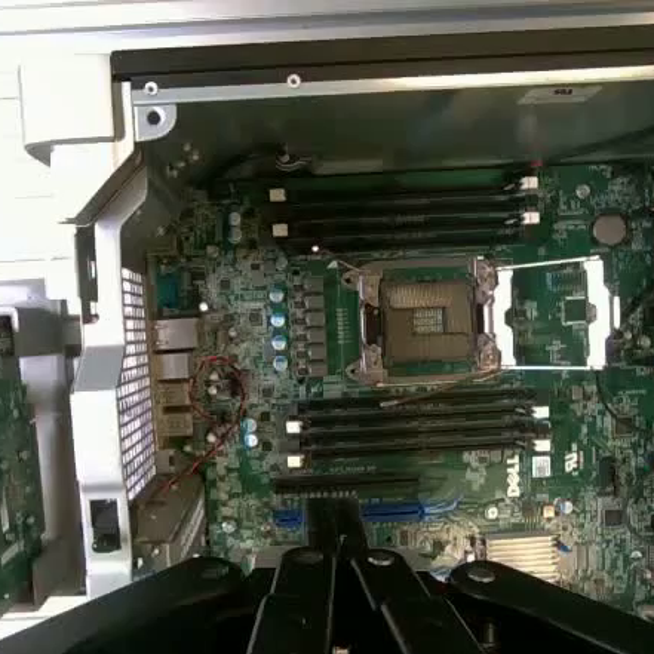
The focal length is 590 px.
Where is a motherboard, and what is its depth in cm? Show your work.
Pixel: (395, 341)
Edges: (397, 174), (410, 548)
Apparent size = sqrt((410 - 397)^2 + (548 - 174)^2) = 374 px
Real size ≈ 23.0 cm
Distance = focal length * real size / apparent size = 590 * 23.0 / 374 = 36.3 cm
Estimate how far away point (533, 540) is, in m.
0.361
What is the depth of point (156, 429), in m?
0.327
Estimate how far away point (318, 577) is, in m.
0.103
